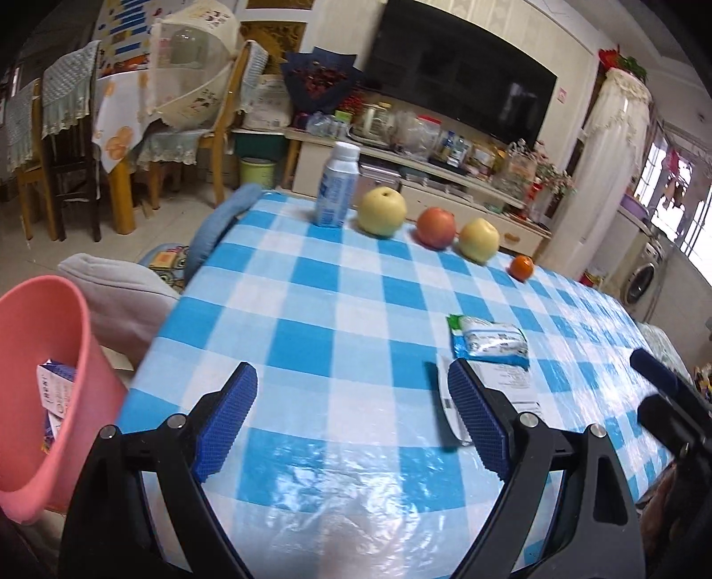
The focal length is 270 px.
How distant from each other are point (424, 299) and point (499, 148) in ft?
5.504

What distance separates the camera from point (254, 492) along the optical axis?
0.131 meters

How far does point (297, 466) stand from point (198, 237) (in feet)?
1.037

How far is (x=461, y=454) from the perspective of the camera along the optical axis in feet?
0.606

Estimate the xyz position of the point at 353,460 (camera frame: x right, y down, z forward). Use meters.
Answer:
(0.002, 0.121, 0.168)

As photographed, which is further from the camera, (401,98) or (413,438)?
(401,98)

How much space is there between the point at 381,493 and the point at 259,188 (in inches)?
19.91

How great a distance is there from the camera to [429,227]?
1.455 feet

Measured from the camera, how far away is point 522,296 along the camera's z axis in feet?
1.399

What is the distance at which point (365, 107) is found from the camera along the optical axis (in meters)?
1.196

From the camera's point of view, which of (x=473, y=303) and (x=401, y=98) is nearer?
(x=473, y=303)

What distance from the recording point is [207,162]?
1164 millimetres

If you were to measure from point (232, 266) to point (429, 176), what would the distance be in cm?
139.9

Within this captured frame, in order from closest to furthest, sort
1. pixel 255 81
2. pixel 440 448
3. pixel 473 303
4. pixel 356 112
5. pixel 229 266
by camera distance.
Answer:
pixel 440 448, pixel 229 266, pixel 473 303, pixel 255 81, pixel 356 112

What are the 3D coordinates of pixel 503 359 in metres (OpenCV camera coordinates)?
(0.168, 0.076, 0.262)

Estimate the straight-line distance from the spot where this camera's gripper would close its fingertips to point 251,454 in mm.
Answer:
104

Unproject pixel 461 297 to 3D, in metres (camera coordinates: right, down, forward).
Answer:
(0.157, 0.010, 0.367)

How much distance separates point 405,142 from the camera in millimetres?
1233

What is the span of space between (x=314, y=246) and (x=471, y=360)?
0.825 ft

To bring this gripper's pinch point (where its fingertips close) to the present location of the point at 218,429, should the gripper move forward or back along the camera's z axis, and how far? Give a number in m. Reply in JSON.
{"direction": "back", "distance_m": 0.059}

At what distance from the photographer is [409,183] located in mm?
1348

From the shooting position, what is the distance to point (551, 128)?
50.81 inches

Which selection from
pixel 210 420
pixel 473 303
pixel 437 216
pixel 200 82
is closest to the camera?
pixel 210 420

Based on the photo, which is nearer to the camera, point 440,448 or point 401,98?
point 440,448

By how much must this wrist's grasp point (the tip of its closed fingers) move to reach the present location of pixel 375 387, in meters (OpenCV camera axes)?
(0.020, 0.048, 0.092)

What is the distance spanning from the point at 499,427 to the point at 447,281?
0.347 m

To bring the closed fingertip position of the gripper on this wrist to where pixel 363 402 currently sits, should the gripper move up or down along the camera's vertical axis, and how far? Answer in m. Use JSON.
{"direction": "down", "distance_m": 0.056}
